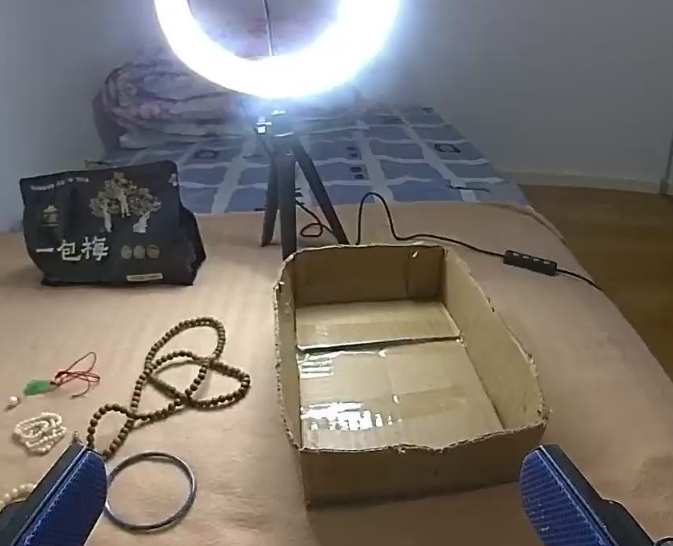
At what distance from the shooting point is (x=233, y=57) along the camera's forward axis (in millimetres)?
496

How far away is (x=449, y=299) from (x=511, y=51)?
4.959 feet

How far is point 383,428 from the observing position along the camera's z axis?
35.2cm

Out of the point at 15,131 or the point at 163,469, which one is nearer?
the point at 163,469

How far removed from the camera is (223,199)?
0.859 meters

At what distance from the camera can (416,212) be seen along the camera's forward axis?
74.6 centimetres

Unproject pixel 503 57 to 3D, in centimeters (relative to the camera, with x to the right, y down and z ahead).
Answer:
(61.9, -80.2, 162.6)

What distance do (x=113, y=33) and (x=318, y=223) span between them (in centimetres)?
108.2

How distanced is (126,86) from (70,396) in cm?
104.2

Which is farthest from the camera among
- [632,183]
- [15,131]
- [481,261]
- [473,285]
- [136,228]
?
[632,183]

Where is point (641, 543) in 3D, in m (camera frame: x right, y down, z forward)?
(0.054, 0.045, 0.064)

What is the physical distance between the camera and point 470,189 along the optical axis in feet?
2.849

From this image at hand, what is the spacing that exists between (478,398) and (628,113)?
6.183 ft

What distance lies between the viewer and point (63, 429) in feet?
1.159

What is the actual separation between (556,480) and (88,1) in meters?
1.482

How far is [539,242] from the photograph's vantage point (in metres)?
0.651

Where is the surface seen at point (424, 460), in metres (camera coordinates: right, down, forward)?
(0.052, 0.109, 0.271)

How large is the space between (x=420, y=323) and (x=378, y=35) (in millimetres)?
295

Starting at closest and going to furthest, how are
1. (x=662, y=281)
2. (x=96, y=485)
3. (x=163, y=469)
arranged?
(x=96, y=485) → (x=163, y=469) → (x=662, y=281)

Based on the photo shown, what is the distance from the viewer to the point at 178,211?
537mm

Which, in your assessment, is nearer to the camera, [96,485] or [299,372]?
[96,485]

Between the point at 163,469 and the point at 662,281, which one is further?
the point at 662,281

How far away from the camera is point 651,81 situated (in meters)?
1.625
